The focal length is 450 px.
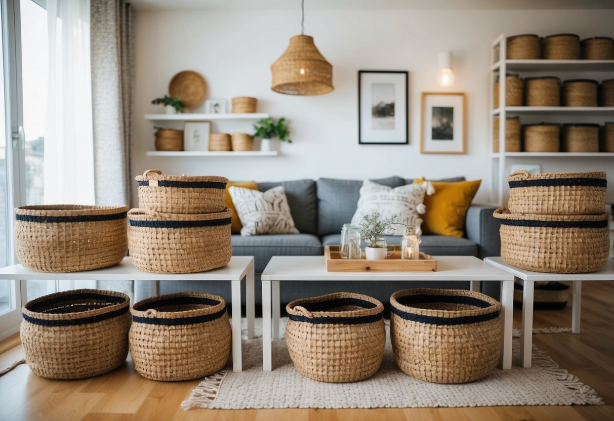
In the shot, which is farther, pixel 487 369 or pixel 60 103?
pixel 60 103

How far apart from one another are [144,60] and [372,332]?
3055mm

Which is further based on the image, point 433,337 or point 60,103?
point 60,103

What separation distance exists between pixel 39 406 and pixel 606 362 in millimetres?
2282

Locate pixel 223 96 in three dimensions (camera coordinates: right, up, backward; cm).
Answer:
(-68, 94, -371)

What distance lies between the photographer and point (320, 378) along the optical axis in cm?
174

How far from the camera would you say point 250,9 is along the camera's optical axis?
3.65m

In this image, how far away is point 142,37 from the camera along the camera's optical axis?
145 inches

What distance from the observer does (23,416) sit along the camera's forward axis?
1.50 meters

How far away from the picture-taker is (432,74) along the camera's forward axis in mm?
3715

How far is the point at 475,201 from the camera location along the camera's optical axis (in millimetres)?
3768

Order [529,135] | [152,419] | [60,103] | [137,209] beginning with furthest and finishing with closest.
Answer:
[529,135], [60,103], [137,209], [152,419]

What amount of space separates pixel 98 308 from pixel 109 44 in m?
2.02

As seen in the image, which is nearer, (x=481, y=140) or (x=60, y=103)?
(x=60, y=103)

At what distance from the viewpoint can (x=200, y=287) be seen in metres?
2.67

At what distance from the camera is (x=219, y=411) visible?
1.55 metres

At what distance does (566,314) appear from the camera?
275 centimetres

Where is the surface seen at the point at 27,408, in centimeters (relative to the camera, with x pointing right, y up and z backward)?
(-97, -69, -156)

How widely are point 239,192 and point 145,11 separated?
1812mm

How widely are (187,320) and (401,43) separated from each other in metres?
2.94

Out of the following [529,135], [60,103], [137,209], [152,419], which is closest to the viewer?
[152,419]

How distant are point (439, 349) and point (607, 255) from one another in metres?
0.88

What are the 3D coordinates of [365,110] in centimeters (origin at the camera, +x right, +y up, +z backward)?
(48, 83, -371)
